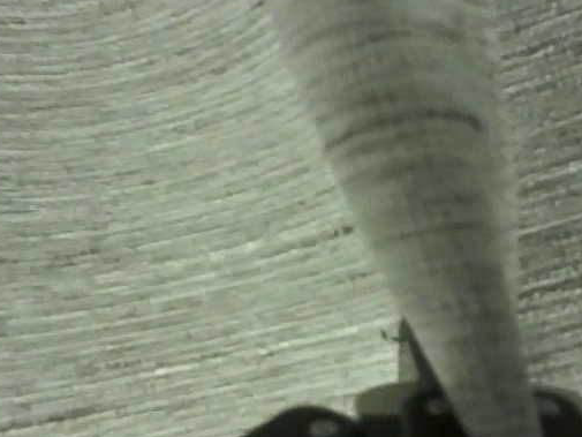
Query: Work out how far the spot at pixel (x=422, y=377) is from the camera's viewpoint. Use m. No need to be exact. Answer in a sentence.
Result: The camera is separated from the spot at pixel (x=422, y=377) by 0.14 meters.
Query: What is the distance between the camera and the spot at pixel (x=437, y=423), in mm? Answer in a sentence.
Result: From where the picture was taken, the spot at pixel (x=437, y=423) is about 122 millimeters away.
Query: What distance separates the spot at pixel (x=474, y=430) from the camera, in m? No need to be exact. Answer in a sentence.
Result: The spot at pixel (x=474, y=430) sits 0.12 meters from the camera.
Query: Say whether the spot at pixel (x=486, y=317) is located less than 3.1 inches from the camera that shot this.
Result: no
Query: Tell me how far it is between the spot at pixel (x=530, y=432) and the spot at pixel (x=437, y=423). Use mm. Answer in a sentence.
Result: Between the spot at pixel (x=530, y=432) and the spot at pixel (x=437, y=423), the distance is 13 millimeters.
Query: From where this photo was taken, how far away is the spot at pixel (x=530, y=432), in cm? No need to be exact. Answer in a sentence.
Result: The range from the camera to the spot at pixel (x=530, y=432) is 12 centimeters.
